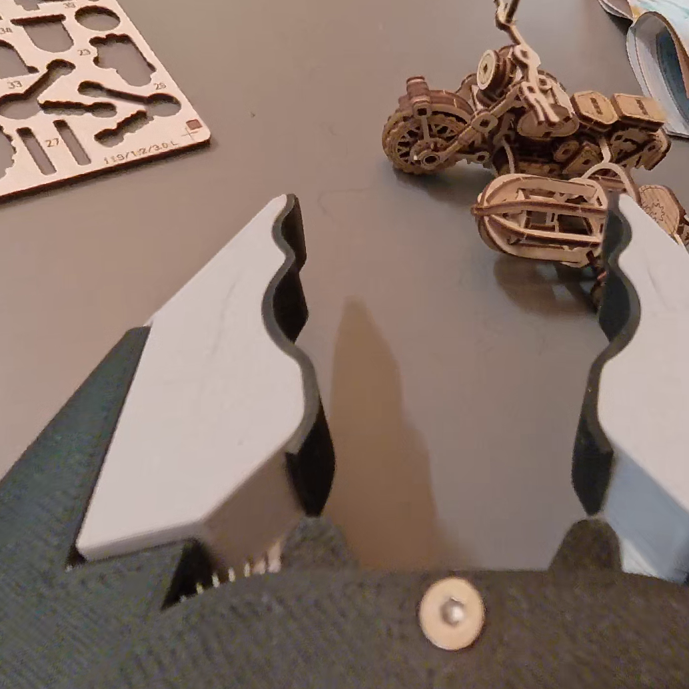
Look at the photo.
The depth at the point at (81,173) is 181 mm.
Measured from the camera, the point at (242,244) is 114 mm away.
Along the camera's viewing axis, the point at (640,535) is 68 mm out.
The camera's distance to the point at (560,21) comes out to 286 mm.
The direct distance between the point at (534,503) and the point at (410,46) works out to 212 mm.
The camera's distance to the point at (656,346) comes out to 78 mm.
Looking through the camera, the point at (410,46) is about 245 mm away.
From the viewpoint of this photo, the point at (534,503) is 172 mm away.
